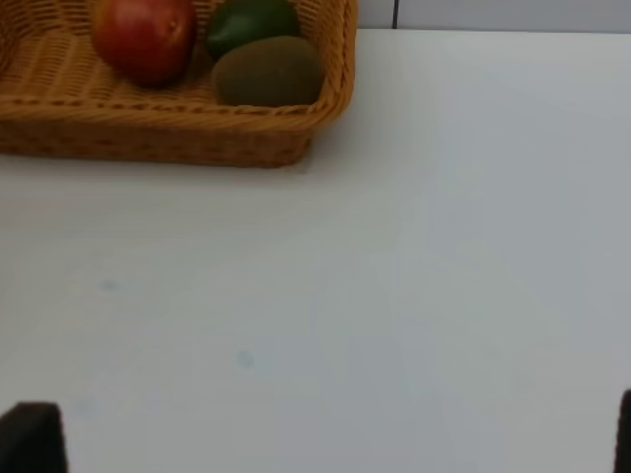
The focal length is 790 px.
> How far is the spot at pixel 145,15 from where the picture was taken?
550mm.
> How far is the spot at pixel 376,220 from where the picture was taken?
519mm.
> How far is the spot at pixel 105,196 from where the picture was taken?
533mm.
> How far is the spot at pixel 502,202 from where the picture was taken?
531mm.
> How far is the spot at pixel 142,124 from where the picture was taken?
491mm.
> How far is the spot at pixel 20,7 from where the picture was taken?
639mm.
